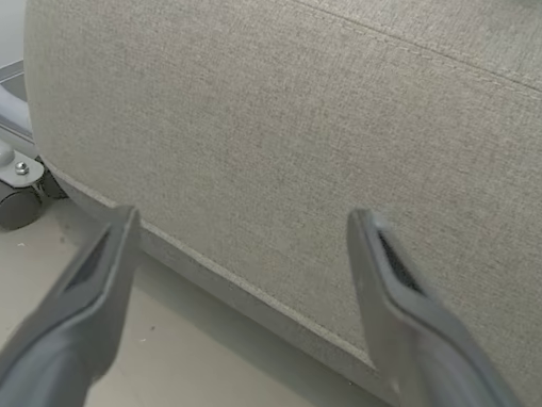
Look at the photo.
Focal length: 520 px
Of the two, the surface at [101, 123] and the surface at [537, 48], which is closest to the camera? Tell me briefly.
It looks like the surface at [537, 48] is nearer.
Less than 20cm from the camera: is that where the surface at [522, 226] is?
No.
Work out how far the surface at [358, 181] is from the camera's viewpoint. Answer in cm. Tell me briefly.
Maybe 31.3cm.
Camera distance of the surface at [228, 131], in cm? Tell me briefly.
I'd estimate 34.4cm.
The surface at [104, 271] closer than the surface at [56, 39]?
Yes.
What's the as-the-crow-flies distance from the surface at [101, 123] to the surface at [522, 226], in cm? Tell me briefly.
Straight line: 30.1cm.
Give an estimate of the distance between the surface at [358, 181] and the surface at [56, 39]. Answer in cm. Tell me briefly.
Straight line: 26.0cm.
